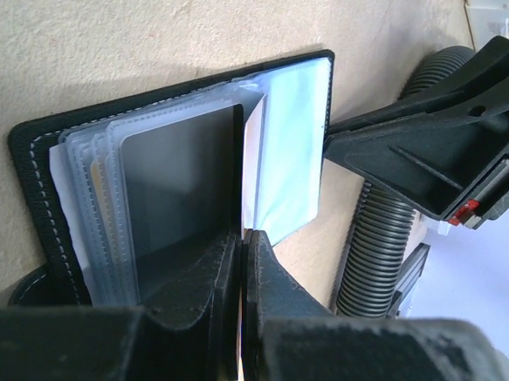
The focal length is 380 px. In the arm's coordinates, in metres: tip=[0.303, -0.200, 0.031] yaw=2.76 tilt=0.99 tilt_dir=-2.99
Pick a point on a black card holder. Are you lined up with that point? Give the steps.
Black card holder: at (53, 287)
Going straight down, the gripper lands at: (214, 222)
Gap right in the image ≈ -0.062 m
Gap up in the image ≈ 0.004 m
Image right, in the arm's axes = (cos(yaw), sin(yaw)) = (cos(2.76), sin(2.76)) = (-0.928, 0.372)
Image up, in the arm's axes = (-sin(yaw), cos(yaw)) = (-0.372, -0.928)
Move = gap right × image right + gap up × image up = -0.062 × (-0.928, 0.372) + 0.004 × (-0.372, -0.928) = (0.056, -0.027) m
New position = tip + move = (0.303, -0.200) + (0.056, -0.027) = (0.359, -0.227) m
Length of the move = √(0.056² + (-0.027)²) = 0.062 m
Lined up (within 0.02 m)? 0.062 ≥ 0.02, so no
